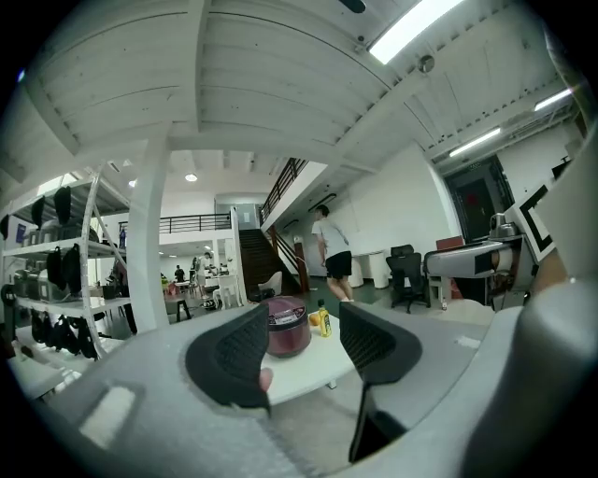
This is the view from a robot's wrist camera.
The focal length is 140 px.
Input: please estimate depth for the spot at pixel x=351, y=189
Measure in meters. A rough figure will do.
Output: About 3.42 meters.
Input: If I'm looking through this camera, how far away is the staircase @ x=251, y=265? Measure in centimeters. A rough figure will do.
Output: About 430 centimeters.
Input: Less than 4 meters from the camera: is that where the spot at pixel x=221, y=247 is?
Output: No.
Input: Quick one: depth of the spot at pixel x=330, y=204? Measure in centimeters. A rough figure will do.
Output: About 422 centimeters.
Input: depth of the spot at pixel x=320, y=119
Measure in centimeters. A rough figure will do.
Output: About 155 centimeters.
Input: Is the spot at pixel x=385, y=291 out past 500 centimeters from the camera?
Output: No.
